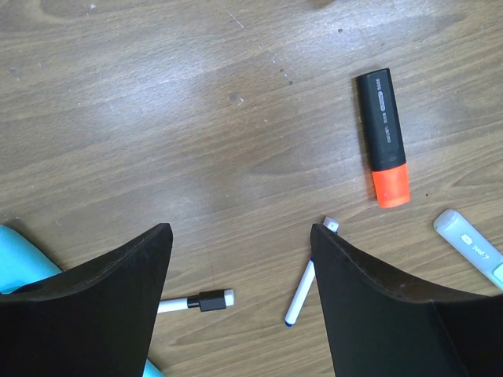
The blue-capped marker at <294, 310> is located 16.3 centimeters from the end effector's fingertips.
